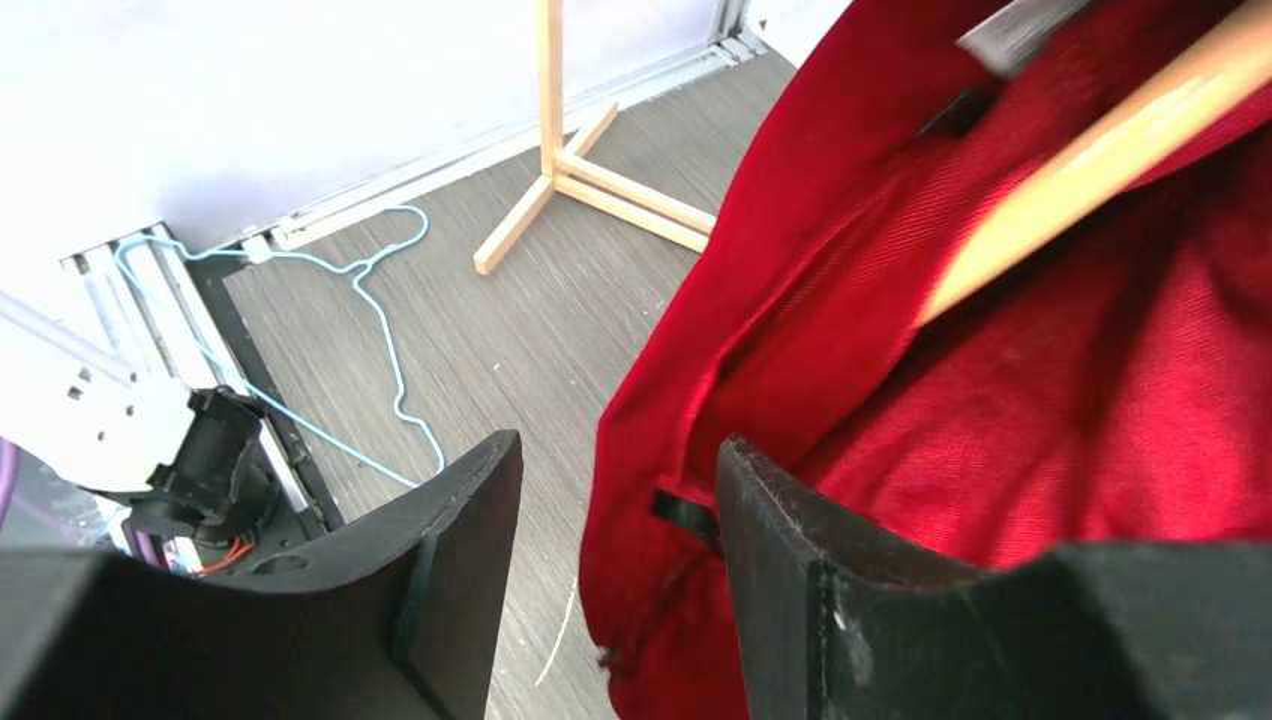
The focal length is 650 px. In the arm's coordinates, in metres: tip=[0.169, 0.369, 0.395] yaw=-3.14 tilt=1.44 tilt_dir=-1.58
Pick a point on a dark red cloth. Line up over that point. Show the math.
Dark red cloth: at (1026, 428)
Where the gripper would land: (586, 670)
Gap right in the image ≈ 0.105 m
Gap up in the image ≈ 0.010 m
Image right, in the arm's axes = (cos(yaw), sin(yaw)) = (cos(-3.14), sin(-3.14)) = (-1.000, -0.002)
Image up, in the arm's axes = (-sin(yaw), cos(yaw)) = (0.002, -1.000)
Move = gap right × image right + gap up × image up = 0.105 × (-1.000, -0.002) + 0.010 × (0.002, -1.000) = (-0.105, -0.010) m
Target = tip + move = (0.169, 0.369) + (-0.105, -0.010) = (0.064, 0.359) m
Distance to move = √((-0.105)² + (-0.010)²) = 0.105 m
Lined up before the move (within 0.02 m)? 0.105 ≥ 0.02, so no
